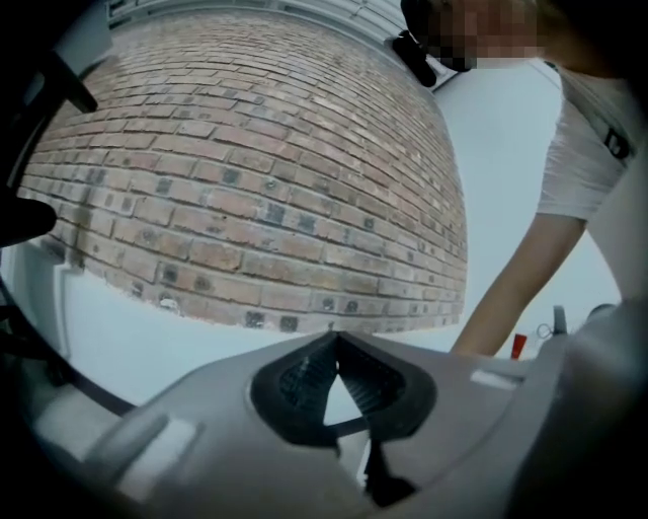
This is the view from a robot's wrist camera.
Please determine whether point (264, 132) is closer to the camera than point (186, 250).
no

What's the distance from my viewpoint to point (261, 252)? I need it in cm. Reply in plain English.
Measured from the camera, point (261, 252) is 30.3 cm away.

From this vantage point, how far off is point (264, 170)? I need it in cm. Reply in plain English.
Along the camera's viewing axis, point (264, 170) is 31.1 cm out.

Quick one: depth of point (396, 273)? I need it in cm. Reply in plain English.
The camera's distance to point (396, 273) comes out to 45.3 cm.

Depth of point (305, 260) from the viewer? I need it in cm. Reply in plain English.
Along the camera's viewing axis, point (305, 260) is 34.1 cm out.

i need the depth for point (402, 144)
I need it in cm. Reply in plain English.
Point (402, 144) sits 52.9 cm from the camera.

